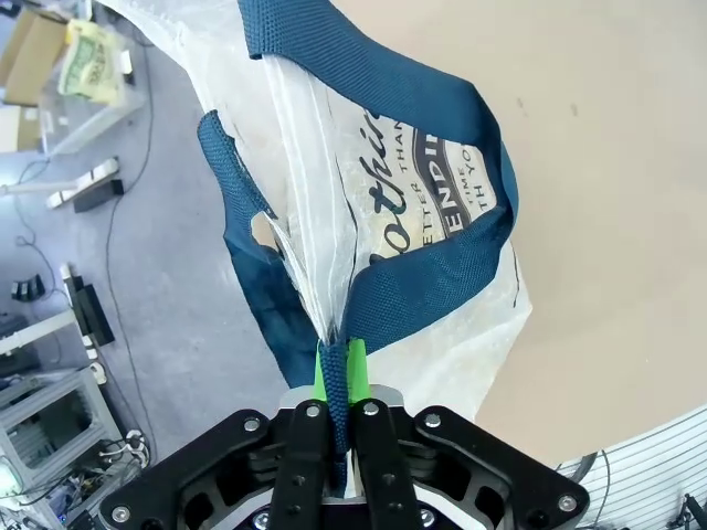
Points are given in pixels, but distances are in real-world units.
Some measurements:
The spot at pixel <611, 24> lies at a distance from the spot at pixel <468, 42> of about 17.1 centimetres.
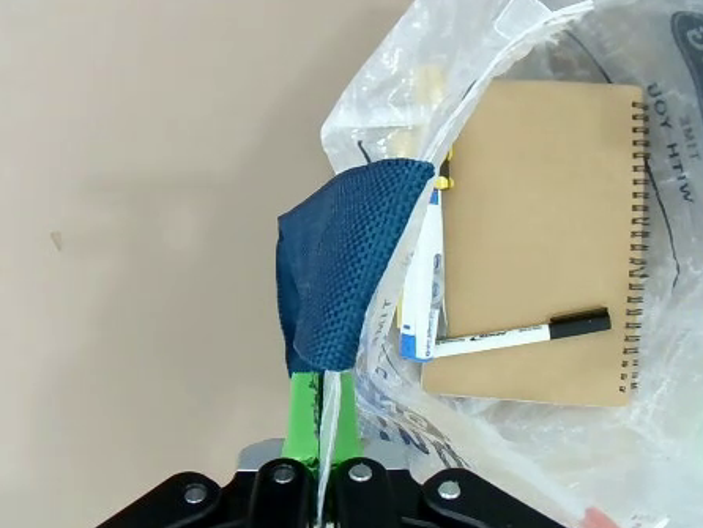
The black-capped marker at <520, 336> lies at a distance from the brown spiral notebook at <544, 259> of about 3.4 centimetres.
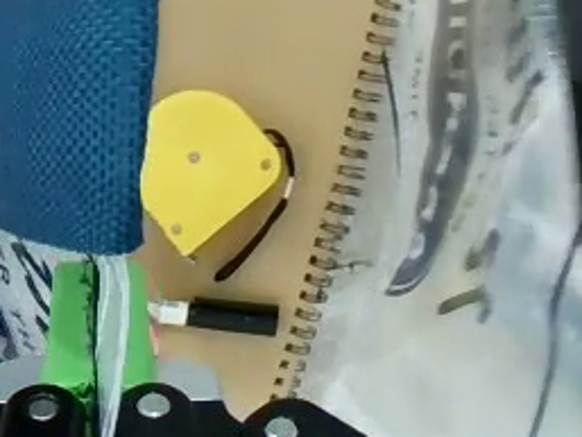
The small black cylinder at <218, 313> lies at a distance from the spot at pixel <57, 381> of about 11.9 centimetres.
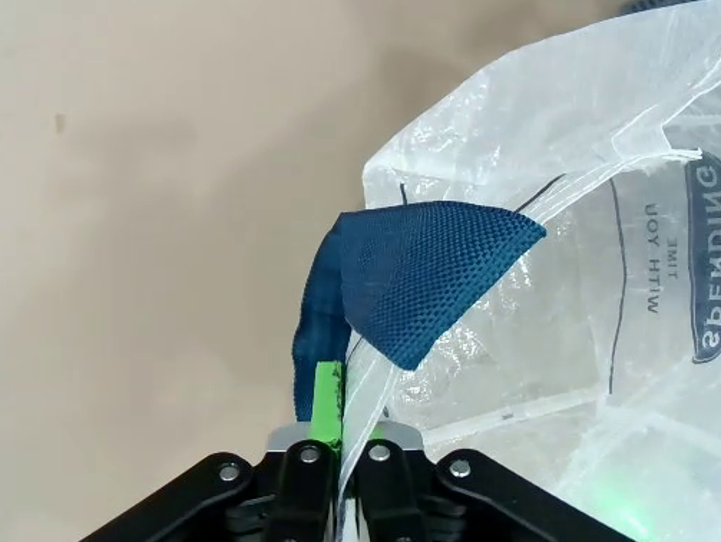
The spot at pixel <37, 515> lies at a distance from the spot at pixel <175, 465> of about 13.7 centimetres.
